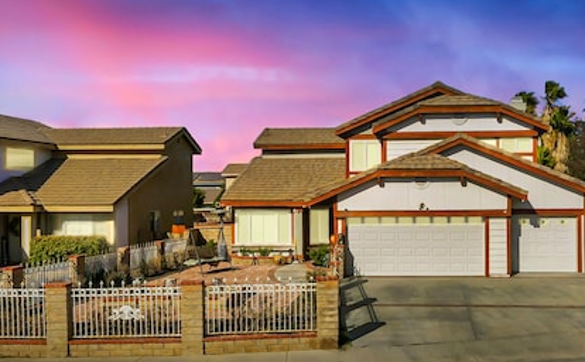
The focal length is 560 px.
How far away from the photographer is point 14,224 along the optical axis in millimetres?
28922

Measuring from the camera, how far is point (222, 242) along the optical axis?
1054 inches

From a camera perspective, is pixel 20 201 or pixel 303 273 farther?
pixel 20 201

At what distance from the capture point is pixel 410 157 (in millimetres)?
21945

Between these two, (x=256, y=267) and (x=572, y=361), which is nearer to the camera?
(x=572, y=361)

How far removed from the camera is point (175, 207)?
3428 centimetres

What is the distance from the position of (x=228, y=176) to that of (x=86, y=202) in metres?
33.1

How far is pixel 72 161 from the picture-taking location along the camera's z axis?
31.6 metres

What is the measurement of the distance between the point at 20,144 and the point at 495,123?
23639mm

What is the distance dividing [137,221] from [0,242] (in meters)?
6.38

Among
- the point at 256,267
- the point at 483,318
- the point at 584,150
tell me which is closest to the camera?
the point at 483,318

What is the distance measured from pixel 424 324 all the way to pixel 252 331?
4.57 meters

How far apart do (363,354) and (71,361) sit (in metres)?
5.99

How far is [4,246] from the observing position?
94.3 ft

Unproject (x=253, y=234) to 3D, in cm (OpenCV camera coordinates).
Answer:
(-185, 256, 2767)

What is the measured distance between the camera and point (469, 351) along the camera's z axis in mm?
11840

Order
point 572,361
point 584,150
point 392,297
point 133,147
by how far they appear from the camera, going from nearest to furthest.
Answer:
point 572,361, point 392,297, point 133,147, point 584,150

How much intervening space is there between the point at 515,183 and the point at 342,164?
10.3m

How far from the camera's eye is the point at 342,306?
16.2 meters

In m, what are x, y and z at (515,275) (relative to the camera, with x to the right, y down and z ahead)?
(8.50, 3.59, 21.01)

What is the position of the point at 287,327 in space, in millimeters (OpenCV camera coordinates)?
(-88, 3176, 12425)

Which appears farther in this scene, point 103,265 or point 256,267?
point 256,267

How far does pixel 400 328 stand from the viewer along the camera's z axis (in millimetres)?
13803
